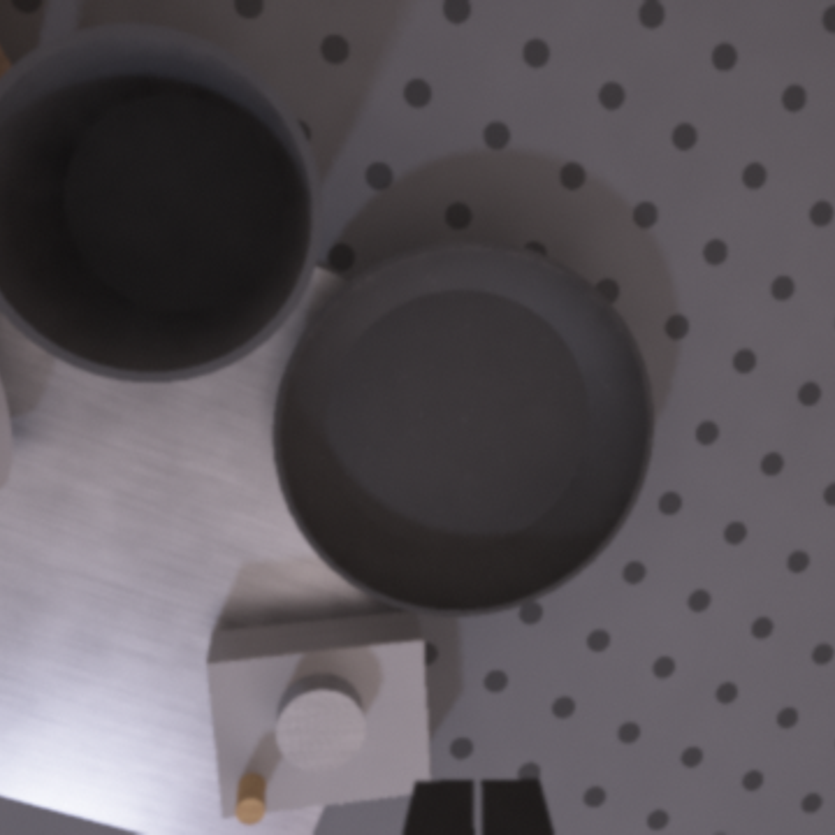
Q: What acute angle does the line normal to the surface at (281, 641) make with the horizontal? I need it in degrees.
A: 0
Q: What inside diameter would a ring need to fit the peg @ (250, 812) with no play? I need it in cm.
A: 1
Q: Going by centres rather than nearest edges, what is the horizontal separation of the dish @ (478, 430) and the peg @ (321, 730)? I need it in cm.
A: 11
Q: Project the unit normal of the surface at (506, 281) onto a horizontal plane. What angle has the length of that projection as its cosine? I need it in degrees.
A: 53
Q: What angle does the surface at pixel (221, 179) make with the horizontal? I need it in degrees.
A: 0
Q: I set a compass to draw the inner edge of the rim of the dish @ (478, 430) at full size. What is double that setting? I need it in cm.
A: 13
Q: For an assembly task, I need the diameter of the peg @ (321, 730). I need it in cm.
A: 3
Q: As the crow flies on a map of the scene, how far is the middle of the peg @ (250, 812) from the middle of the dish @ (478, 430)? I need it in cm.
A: 15
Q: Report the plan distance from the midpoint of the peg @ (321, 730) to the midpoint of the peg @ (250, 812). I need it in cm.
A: 4
